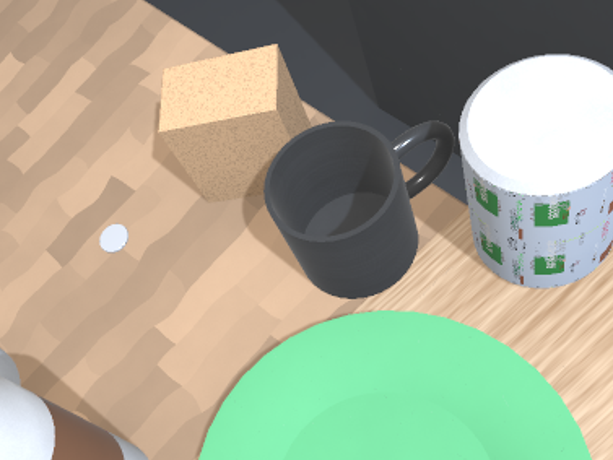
Give the depth of the coin seen at (x=114, y=238) relative to the camera.
Answer:
Roughly 21.2 inches
Is the distance from the camera to the spot at (x=8, y=364) greater than the distance to the spot at (x=574, y=101)?
Answer:
Yes
Is the spot at (x=441, y=387) farther from the camera than the spot at (x=132, y=290), or is it the other way around?
Answer:
The spot at (x=132, y=290)
From the spot at (x=256, y=174), how far is the coin seen at (x=114, y=238)?
Answer:
Roughly 4.4 inches
Camera-to-spot at (x=256, y=174) range?
Answer:
Roughly 19.9 inches
What distance separates the spot at (x=199, y=164) from the spot at (x=132, y=290)?
Answer:
Roughly 3.8 inches
